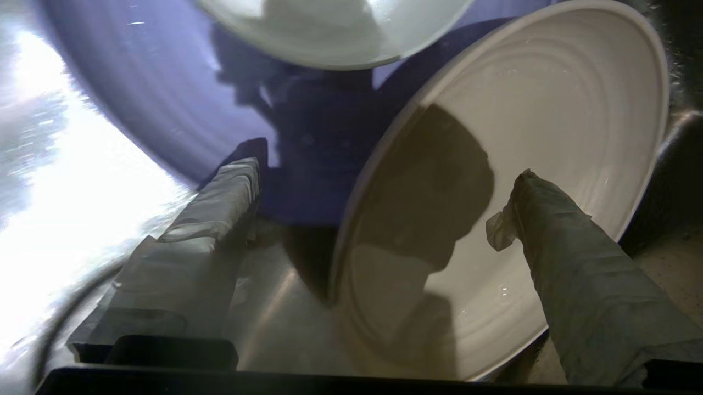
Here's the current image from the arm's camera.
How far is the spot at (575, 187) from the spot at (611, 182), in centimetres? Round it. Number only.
2
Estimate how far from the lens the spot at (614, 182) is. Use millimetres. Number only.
199
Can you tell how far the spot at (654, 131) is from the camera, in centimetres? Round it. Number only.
19
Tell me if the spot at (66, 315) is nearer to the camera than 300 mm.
Yes.
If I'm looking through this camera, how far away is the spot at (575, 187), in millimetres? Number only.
197
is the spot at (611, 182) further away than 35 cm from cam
No.
